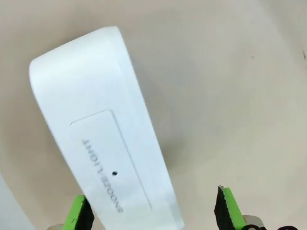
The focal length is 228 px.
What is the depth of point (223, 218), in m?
0.12
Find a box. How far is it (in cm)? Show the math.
Pixel: (94, 114)
Opposite edges: (63, 156), (152, 126)
Size in the image = √((152 − 63)² + (156 − 126)²) = 94 px
Actual size ≈ 4.6 cm
Distance = focal length × actual size ÷ size in the image = 228 × 4.6 ÷ 94 = 11.2 cm
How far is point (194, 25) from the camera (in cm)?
16.6
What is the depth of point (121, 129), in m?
0.11
